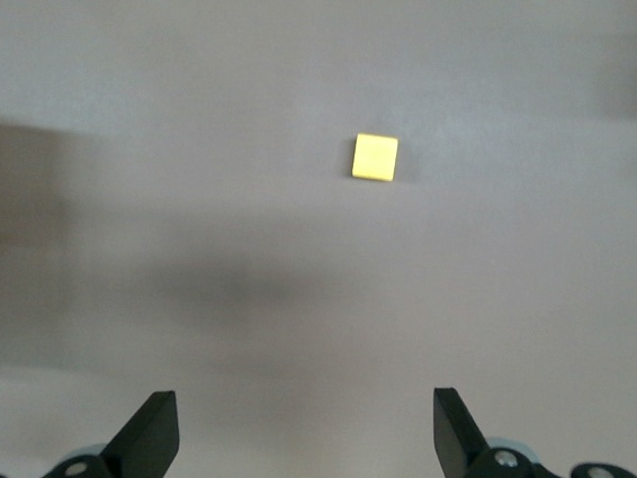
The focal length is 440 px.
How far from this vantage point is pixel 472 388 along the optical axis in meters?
0.61

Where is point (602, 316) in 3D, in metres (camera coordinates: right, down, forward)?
(0.387, 0.106, 0.575)

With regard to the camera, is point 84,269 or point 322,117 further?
point 84,269

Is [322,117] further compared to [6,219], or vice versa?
[6,219]

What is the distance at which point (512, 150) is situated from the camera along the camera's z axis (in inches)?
21.70

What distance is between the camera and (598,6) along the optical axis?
0.51 m

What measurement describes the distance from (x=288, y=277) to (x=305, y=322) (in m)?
0.07

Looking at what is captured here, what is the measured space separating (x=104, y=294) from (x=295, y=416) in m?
0.33

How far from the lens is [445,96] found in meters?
0.55

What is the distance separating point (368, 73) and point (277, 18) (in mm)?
135

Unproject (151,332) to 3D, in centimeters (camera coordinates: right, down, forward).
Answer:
(-24.2, 13.6, 63.9)

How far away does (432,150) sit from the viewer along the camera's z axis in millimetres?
562

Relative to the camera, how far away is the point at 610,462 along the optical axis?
0.61m

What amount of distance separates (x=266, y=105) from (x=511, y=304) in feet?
1.39

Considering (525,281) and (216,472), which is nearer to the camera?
(525,281)

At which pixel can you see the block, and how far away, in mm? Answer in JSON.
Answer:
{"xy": [375, 156], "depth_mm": 527}

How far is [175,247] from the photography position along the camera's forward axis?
0.61 metres

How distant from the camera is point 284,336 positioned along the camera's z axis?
62.1cm
